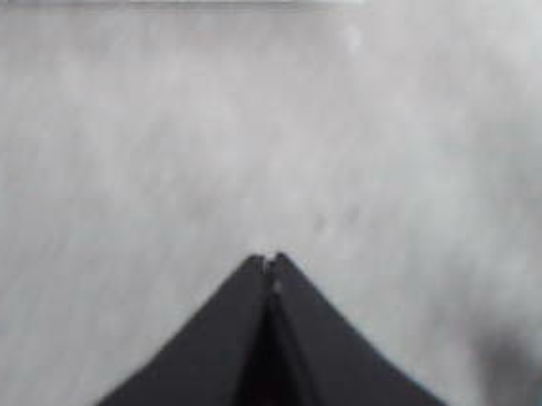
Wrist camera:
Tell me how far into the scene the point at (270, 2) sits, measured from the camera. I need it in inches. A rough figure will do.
20
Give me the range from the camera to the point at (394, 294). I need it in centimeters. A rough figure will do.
46
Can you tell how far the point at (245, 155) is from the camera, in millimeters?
446
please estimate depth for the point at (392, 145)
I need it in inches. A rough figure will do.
20
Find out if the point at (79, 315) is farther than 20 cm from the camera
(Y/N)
Y
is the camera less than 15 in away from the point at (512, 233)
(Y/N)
N
